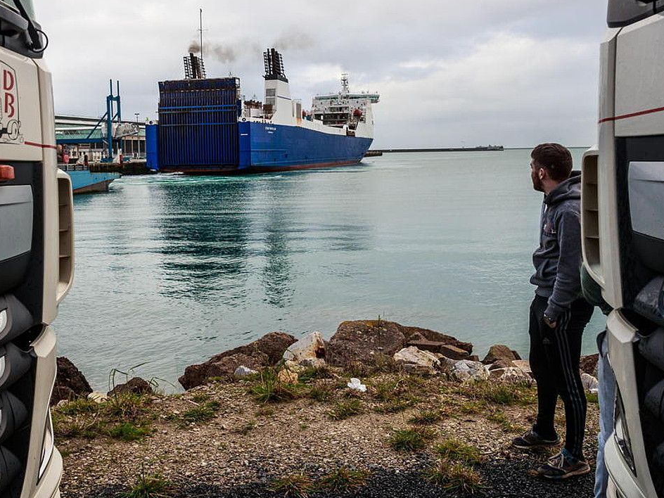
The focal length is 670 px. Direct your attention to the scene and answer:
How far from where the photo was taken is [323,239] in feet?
91.7

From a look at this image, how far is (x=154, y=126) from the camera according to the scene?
6801 cm

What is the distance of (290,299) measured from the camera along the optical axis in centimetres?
1682

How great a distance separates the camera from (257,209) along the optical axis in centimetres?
3973

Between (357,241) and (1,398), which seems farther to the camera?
(357,241)

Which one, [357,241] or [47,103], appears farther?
[357,241]

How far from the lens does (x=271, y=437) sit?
16.7ft

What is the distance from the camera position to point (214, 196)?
1906 inches

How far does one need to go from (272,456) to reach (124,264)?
1866 cm

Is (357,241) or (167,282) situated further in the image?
(357,241)

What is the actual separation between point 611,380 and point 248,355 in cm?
629

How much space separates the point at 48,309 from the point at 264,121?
66.0m

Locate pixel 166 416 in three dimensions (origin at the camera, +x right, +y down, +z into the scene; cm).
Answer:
(-137, 138, 553)

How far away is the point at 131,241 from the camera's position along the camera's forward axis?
27601 mm

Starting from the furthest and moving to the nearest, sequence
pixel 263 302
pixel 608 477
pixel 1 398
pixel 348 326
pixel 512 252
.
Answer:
1. pixel 512 252
2. pixel 263 302
3. pixel 348 326
4. pixel 608 477
5. pixel 1 398

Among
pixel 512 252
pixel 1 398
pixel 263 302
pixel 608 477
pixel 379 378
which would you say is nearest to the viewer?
pixel 1 398

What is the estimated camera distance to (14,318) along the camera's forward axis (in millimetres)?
2431

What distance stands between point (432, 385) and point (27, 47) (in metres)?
4.95

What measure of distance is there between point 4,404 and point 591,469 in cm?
358

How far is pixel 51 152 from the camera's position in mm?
2670

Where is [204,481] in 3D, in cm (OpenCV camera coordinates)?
(-82, 148, 429)

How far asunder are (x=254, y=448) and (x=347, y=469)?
0.76 metres

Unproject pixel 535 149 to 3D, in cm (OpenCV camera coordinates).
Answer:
(135, -66, 451)
